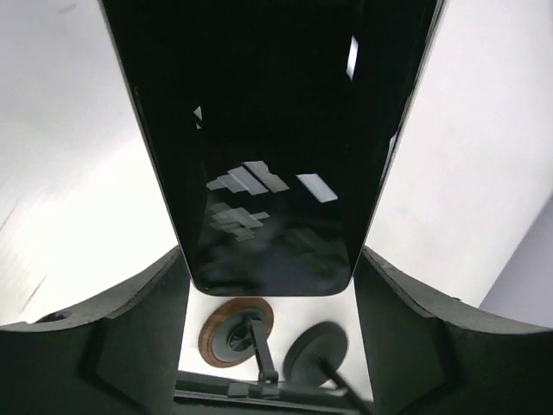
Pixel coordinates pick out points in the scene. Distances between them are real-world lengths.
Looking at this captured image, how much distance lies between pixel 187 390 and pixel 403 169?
383mm

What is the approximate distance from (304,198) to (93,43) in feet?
0.67

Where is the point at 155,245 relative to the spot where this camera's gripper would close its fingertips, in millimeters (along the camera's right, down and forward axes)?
(-107, 11, 149)

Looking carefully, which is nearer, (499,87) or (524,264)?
(499,87)

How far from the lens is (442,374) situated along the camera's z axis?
6.4cm

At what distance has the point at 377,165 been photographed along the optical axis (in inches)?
3.90

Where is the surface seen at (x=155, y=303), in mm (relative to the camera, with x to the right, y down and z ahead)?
(-34, 25, 95)

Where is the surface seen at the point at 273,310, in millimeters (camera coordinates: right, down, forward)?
(-7, 119, 412)

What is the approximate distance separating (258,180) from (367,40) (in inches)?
1.91

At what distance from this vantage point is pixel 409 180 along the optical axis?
47.0 cm

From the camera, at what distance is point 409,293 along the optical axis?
9.0 cm

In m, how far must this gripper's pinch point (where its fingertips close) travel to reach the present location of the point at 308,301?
0.31

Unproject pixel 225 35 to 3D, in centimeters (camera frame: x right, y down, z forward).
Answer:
(-1.1, -3.8, 7.2)

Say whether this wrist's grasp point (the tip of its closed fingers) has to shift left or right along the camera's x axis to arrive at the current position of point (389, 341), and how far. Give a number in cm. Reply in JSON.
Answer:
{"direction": "right", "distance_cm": 3.2}

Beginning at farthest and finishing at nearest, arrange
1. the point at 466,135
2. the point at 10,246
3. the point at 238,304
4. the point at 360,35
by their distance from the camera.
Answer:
1. the point at 466,135
2. the point at 238,304
3. the point at 10,246
4. the point at 360,35

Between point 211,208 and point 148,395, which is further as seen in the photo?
point 211,208

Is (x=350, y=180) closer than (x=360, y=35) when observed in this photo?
No

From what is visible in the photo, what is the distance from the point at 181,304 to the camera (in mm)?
121

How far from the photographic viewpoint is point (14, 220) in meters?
0.23

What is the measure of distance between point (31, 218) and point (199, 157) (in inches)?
8.28

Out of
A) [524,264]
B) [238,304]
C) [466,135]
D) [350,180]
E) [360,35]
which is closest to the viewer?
[360,35]

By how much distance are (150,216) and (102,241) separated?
0.04 meters

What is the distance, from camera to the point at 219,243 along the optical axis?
12.5cm

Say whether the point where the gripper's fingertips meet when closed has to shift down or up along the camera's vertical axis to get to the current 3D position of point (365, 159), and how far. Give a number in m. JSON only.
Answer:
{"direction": "up", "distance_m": 0.033}

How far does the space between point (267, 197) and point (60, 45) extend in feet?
0.65

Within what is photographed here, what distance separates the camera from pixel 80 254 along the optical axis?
266 mm

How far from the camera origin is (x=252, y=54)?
0.07 m
